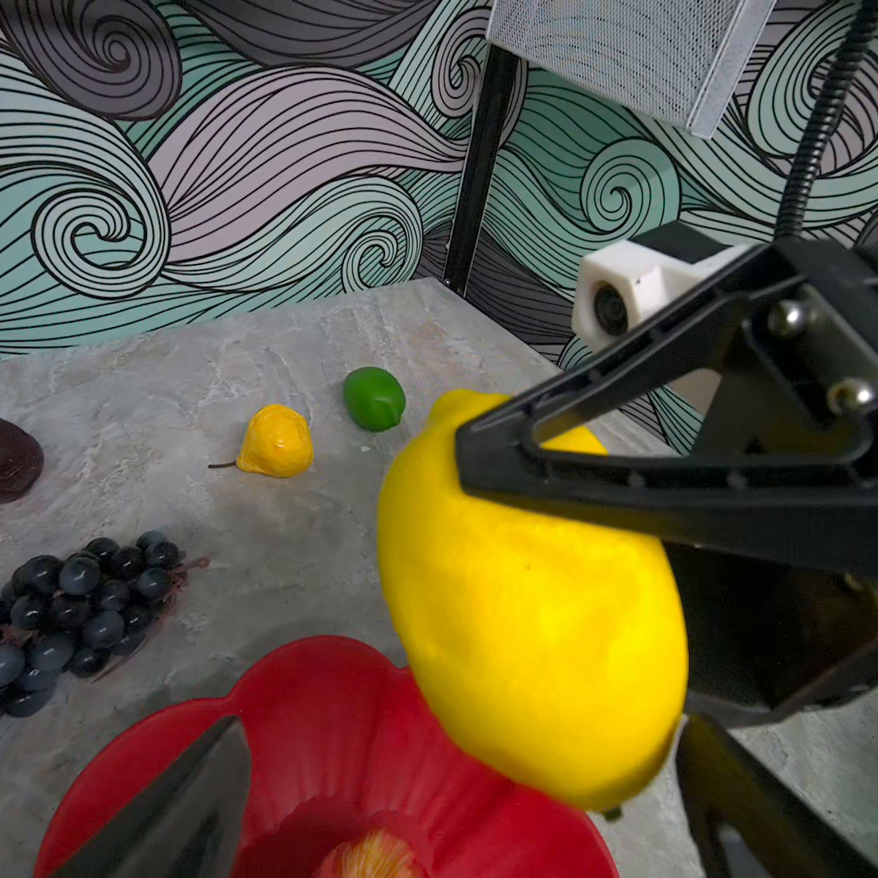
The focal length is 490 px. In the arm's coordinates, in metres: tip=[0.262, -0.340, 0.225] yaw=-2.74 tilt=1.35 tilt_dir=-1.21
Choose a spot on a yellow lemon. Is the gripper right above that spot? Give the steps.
Yellow lemon: pixel (533, 605)
Going straight down, the gripper lands at: (458, 736)
Offset right in the picture ≈ 0.008 m
Offset up in the picture ≈ 0.012 m
Picture right, in the arm's axes = (cos(yaw), sin(yaw)) = (cos(-2.74), sin(-2.74)) = (-0.920, -0.391)
Picture up, in the arm's axes = (-sin(yaw), cos(yaw)) = (0.391, -0.920)
Move = offset right × picture right + offset up × picture up = 0.008 × (-0.920, -0.391) + 0.012 × (0.391, -0.920) = (-0.003, -0.014) m
New position = tip + move = (0.262, -0.340) + (-0.003, -0.014) = (0.259, -0.354) m
Length of the move = √((-0.003)² + (-0.014)²) = 0.014 m
Lined up (within 0.02 m)? 0.014 < 0.02, so yes
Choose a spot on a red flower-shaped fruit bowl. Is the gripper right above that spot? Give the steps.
Red flower-shaped fruit bowl: pixel (358, 763)
Going straight down, the gripper lands at: (458, 736)
Offset right in the picture ≈ -0.010 m
Offset up in the picture ≈ 0.067 m, ignoring height (the point only appears below the landing spot because of the viewpoint)
Picture right, in the arm's axes = (cos(yaw), sin(yaw)) = (cos(-2.74), sin(-2.74)) = (-0.920, -0.391)
Picture up, in the arm's axes = (-sin(yaw), cos(yaw)) = (0.391, -0.920)
Move = offset right × picture right + offset up × picture up = -0.010 × (-0.920, -0.391) + 0.067 × (0.391, -0.920) = (0.035, -0.058) m
New position = tip + move = (0.262, -0.340) + (0.035, -0.058) = (0.297, -0.398) m
Length of the move = √(0.035² + (-0.058)²) = 0.068 m
Lined up (within 0.02 m)? 0.068 ≥ 0.02, so no
